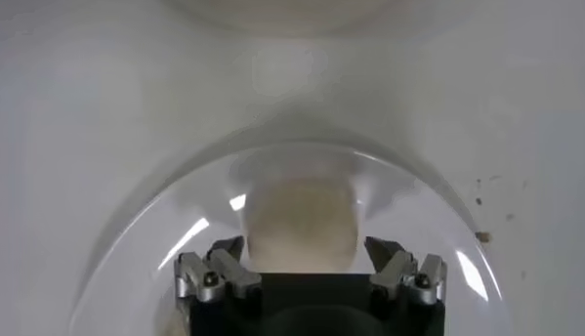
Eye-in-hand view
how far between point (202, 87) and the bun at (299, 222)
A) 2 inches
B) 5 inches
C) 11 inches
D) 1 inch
B) 5 inches

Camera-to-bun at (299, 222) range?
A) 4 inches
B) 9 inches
B) 9 inches

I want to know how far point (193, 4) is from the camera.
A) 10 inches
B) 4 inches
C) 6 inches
A) 10 inches

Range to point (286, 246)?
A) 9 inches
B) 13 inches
A) 9 inches

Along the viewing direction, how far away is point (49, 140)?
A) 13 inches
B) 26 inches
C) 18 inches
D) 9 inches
D) 9 inches

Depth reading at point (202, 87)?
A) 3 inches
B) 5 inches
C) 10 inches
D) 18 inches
C) 10 inches

